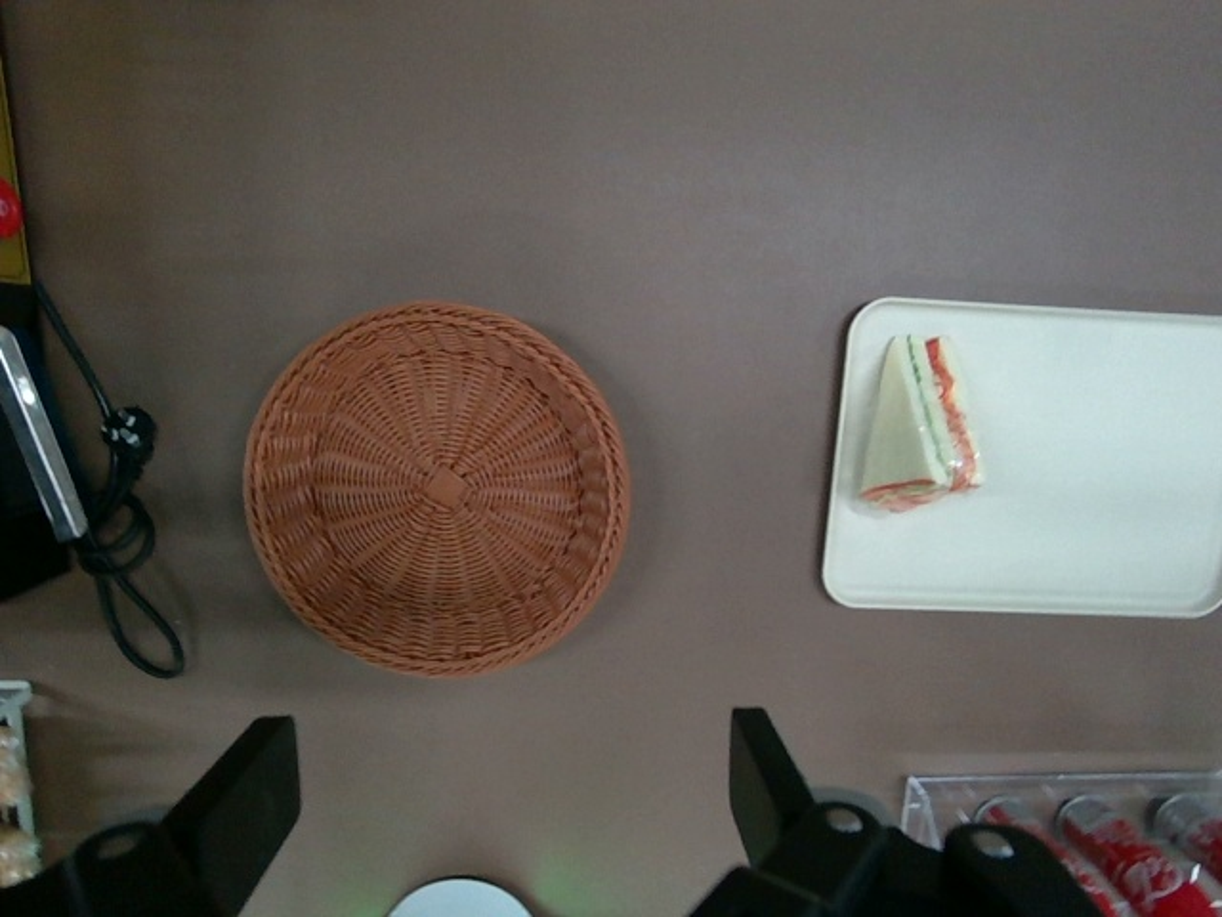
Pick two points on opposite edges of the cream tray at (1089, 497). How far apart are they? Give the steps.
Real size ≈ 26.9 cm
Edges: (1020, 611), (1029, 306)
Size in the image = √((1029 − 1020)² + (611 − 306)²) = 305 px
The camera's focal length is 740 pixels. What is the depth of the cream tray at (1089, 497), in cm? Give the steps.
Depth = focal length × real size / size in the image = 740 × 26.9 / 305 = 65.3 cm
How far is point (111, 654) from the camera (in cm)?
63.6
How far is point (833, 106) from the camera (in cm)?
58.0
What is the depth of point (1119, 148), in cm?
59.5
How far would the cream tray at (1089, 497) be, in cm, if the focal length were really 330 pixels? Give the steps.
Depth = focal length × real size / size in the image = 330 × 26.9 / 305 = 29.1 cm
